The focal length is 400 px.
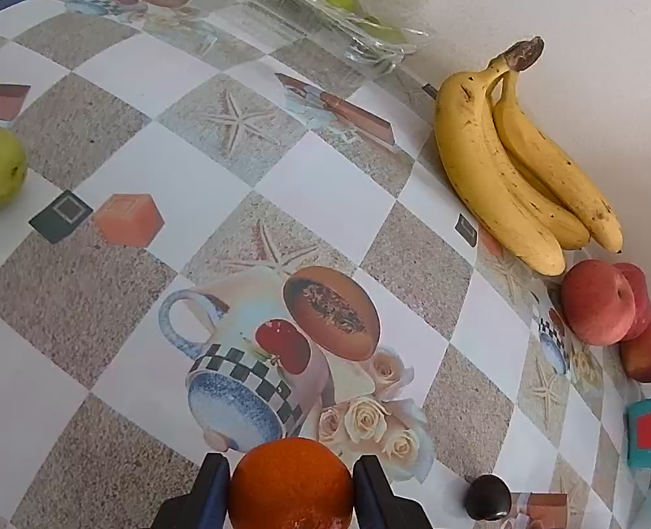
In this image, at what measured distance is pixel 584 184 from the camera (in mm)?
289

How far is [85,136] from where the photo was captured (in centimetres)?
16.9

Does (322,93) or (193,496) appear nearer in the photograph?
(193,496)

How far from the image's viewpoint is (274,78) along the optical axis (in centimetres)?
25.1

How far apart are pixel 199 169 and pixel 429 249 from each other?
139 millimetres

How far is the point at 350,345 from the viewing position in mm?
185

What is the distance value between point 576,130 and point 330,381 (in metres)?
0.35

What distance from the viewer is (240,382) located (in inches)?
6.02

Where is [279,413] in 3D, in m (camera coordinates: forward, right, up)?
(0.155, -0.019, -0.061)

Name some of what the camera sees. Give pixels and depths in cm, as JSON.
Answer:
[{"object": "patterned tablecloth", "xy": [34, 324], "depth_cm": 12.4}, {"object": "small orange fruit", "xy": [291, 499], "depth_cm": 9.2}]

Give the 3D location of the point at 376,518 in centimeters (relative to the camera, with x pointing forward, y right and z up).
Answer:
(8.0, 1.3, -5.9)

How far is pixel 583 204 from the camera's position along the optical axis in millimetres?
295

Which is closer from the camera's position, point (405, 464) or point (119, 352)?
point (119, 352)

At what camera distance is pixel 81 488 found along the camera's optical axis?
105 millimetres

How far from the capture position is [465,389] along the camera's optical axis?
0.21 metres

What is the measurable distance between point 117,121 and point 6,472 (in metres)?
0.17

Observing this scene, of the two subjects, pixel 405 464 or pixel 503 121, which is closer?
pixel 405 464

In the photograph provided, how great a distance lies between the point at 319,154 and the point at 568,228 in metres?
0.22
